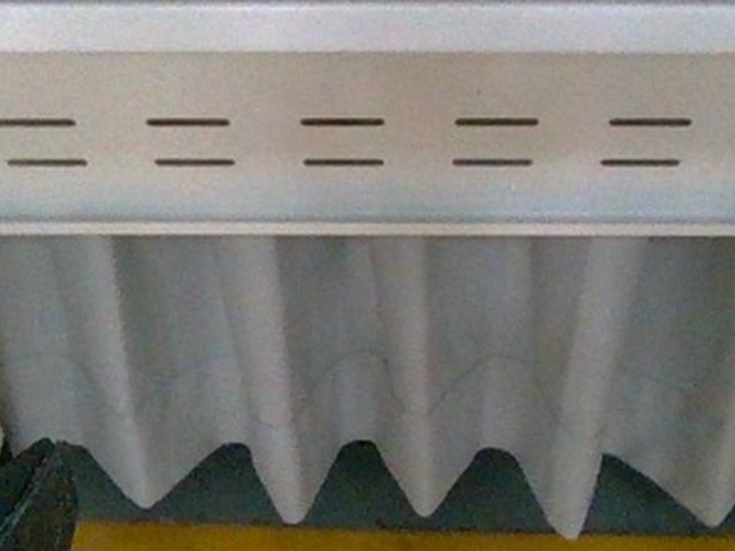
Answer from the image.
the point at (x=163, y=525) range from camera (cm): 85.5
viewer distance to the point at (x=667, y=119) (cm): 52.3
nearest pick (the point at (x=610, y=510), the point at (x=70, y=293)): point at (x=70, y=293)
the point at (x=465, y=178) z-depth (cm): 56.9
